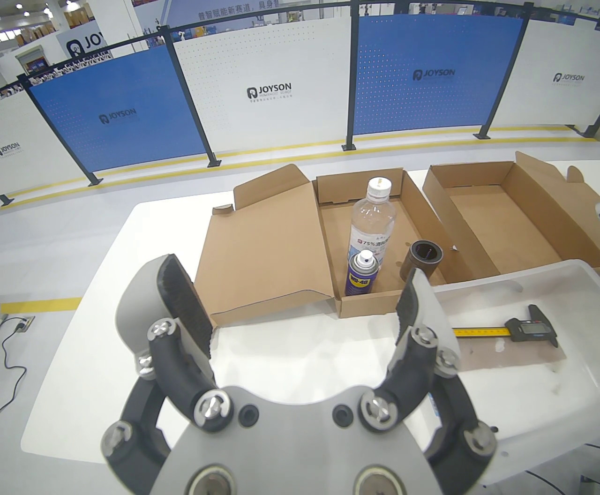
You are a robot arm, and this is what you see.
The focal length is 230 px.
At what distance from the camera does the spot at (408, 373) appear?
approximately 7.0 cm
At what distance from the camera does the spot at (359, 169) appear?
approximately 209.7 cm
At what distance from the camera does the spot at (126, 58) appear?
approximately 173.2 cm
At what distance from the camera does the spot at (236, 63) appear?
approximately 183.5 cm
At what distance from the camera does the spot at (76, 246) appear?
approximately 179.6 cm
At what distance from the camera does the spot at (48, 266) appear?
approximately 167.7 cm
